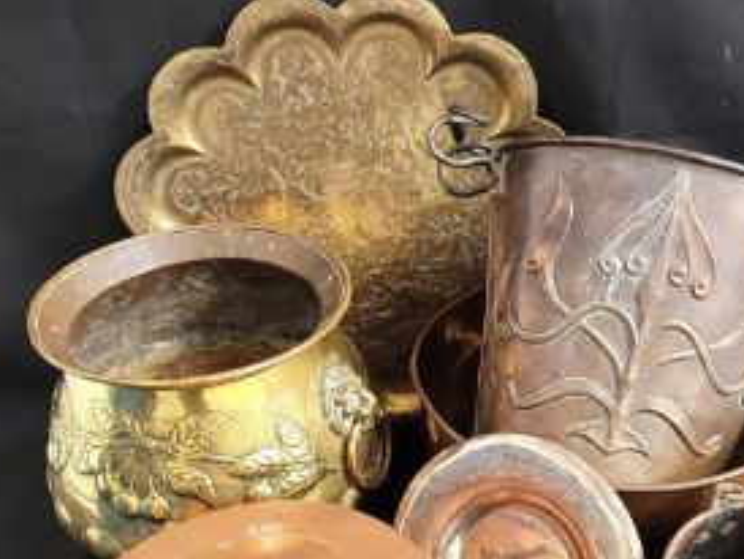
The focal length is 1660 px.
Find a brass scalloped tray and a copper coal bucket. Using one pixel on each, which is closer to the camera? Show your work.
Brass scalloped tray: pixel (335, 150), depth ≈ 118.4 cm
Copper coal bucket: pixel (644, 291), depth ≈ 99.5 cm
Depths: 99.5 < 118.4
Closer: copper coal bucket
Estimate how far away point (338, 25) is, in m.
1.127
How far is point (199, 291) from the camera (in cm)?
115.9
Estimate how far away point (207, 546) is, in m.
0.962
